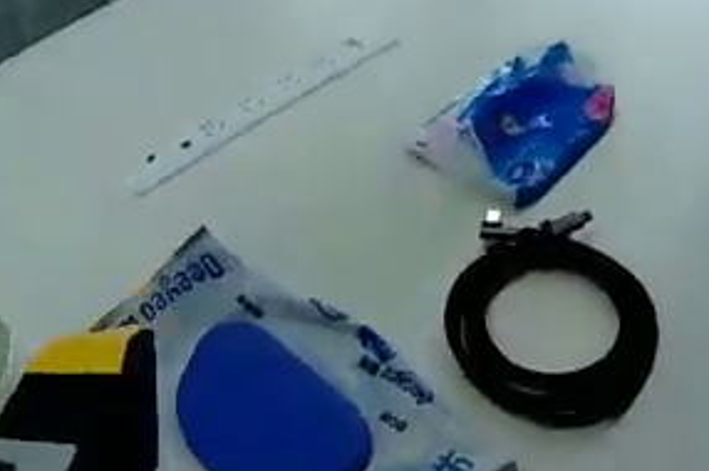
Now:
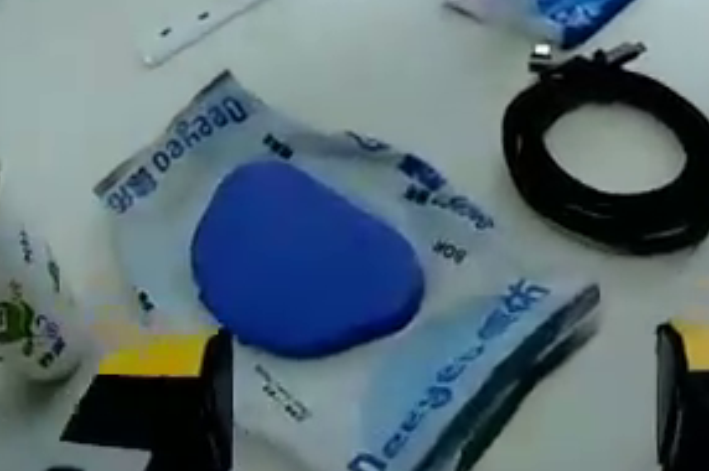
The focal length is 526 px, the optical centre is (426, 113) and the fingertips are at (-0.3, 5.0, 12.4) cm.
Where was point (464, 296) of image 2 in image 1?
[402, 463]
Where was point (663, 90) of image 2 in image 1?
[604, 260]
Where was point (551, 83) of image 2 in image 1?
[499, 252]
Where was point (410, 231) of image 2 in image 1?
[361, 400]
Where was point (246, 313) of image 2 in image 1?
[224, 459]
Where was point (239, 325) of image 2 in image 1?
out of view
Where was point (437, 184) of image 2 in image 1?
[387, 357]
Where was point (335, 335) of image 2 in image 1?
out of view
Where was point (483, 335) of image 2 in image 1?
out of view
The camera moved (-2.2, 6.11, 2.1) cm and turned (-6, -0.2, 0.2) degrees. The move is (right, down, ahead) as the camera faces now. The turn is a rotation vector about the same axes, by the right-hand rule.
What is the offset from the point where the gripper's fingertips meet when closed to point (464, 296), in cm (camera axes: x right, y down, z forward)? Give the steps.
In image 1: (402, 463)
Lens distortion: too large to triangulate
Depth ≈ 18.1 cm
Right of the camera ≈ 1.4 cm
Down from the camera ≈ 6.6 cm
From the fingertips = (right, down, depth) − fingertips = (1.4, 6.6, 18.1) − (-0.3, 5.0, 12.4) = (1.7, 1.6, 5.7) cm
Between the fingers? no
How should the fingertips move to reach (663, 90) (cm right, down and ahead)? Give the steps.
In image 1: (604, 260)
Lens distortion: too large to triangulate
Depth ≈ 24.4 cm
Right of the camera ≈ 11.8 cm
Down from the camera ≈ -1.1 cm
From the fingertips = (right, down, depth) − fingertips = (11.8, -1.1, 24.4) − (-0.3, 5.0, 12.4) = (12.1, -6.1, 12.0) cm
Between the fingers? no
